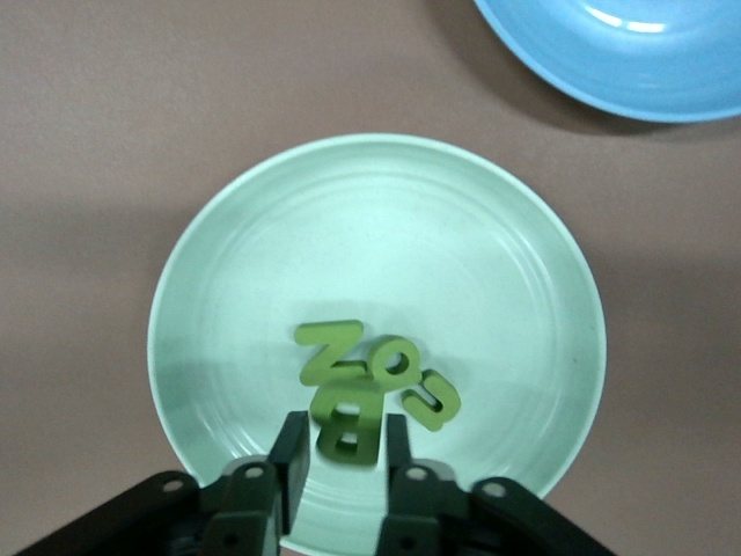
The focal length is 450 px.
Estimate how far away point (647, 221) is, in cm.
20.3
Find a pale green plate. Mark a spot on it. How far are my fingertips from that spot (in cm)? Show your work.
Where the fingertips would meet: pixel (345, 452), depth ≈ 16.4 cm
Pale green plate: pixel (232, 290), depth ≈ 20.3 cm
Forward = object depth − fingertip depth = 20.3 − 16.4 = 3.9 cm
Right of the fingertips ≈ -5.4 cm
Down from the fingertips ≈ -5.9 cm
Total distance = √(forward² + right² + down²) = √(3.9² + (-5.4)² + (-5.9)²) = 8.9 cm
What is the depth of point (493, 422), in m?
0.22
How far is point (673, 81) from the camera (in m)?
0.18
